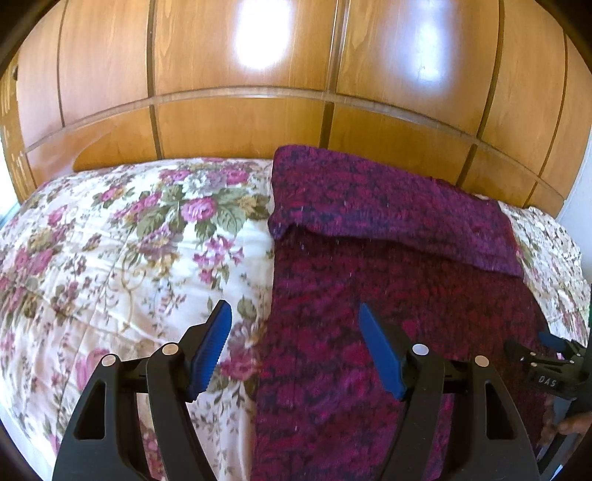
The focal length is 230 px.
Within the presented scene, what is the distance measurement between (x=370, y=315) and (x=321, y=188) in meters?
0.174

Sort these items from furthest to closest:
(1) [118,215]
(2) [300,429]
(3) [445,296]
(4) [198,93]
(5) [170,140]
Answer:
(5) [170,140] > (4) [198,93] > (1) [118,215] > (3) [445,296] > (2) [300,429]

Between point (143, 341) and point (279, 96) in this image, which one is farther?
point (279, 96)

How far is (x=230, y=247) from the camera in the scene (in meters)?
0.250

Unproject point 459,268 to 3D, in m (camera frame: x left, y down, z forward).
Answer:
(-0.201, 0.026, 0.225)

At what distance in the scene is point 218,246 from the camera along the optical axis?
0.818 feet

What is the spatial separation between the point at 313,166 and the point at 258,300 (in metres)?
0.182

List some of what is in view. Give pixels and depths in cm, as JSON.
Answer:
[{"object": "flowered bed", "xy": [122, 259], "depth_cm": 22.0}]

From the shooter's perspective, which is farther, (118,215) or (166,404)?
(118,215)

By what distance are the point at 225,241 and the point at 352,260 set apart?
14.2cm

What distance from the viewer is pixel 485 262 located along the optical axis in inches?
8.89

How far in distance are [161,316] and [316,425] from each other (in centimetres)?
16.1

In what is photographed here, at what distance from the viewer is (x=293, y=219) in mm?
219

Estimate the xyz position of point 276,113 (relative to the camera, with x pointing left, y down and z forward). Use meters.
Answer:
(0.037, -0.270, 0.405)

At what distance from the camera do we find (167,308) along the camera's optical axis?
18.7cm

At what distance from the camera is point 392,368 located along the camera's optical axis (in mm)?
68

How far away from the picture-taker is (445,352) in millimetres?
151

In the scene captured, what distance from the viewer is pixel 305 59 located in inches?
12.71
